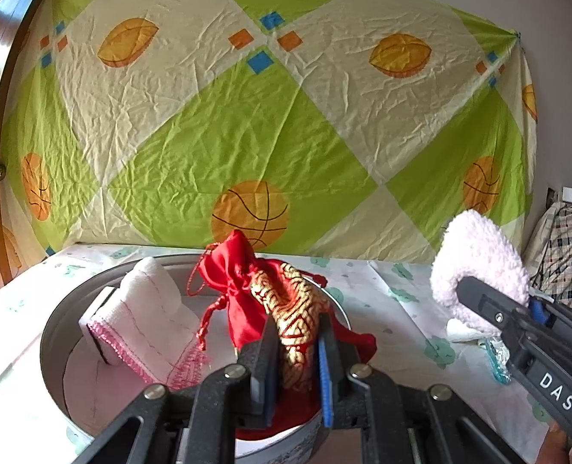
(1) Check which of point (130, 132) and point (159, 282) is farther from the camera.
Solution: point (130, 132)
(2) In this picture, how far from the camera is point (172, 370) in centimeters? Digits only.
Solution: 17.9
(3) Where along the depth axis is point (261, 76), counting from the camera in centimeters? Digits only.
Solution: 41.1
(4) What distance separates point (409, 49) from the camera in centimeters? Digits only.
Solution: 40.7
